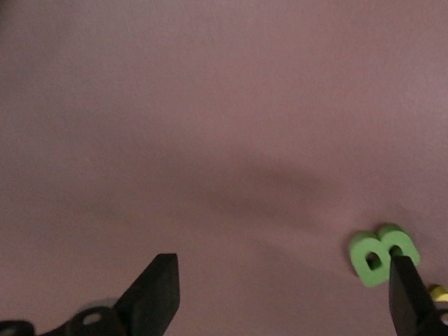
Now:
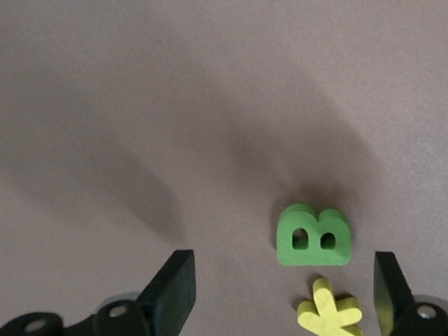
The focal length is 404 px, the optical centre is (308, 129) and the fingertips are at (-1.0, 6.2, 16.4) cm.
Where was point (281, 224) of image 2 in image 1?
[351, 255]
